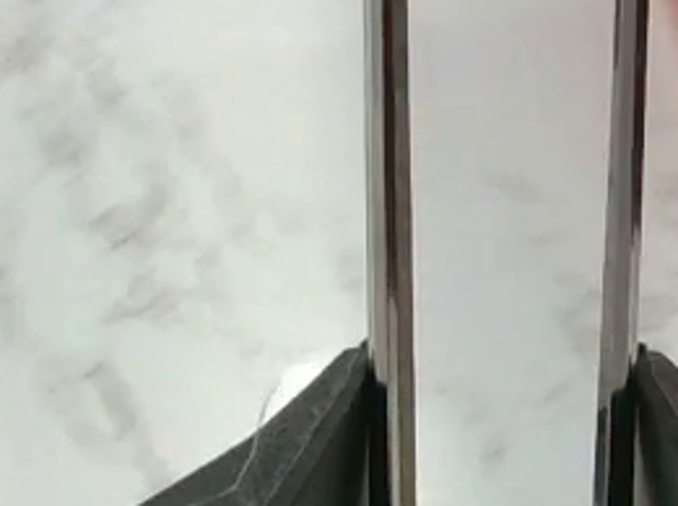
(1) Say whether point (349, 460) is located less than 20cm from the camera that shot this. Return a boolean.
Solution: true
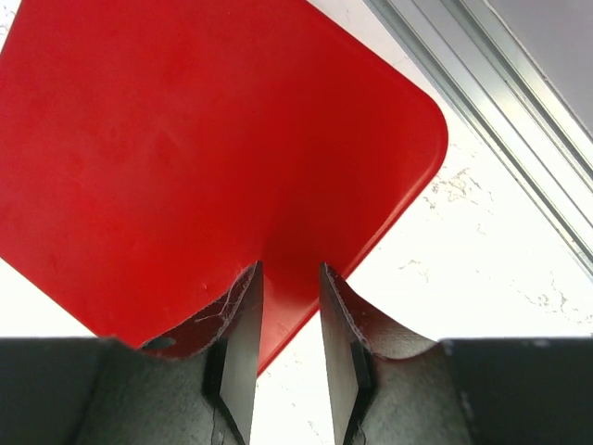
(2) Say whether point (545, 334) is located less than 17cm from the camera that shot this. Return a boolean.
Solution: false
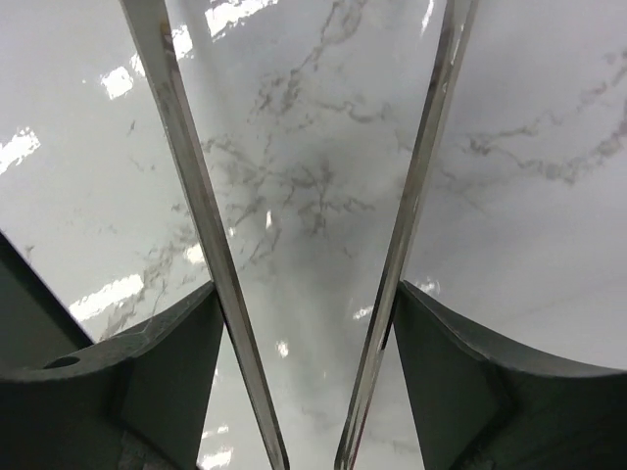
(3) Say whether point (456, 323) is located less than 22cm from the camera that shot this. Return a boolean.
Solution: true
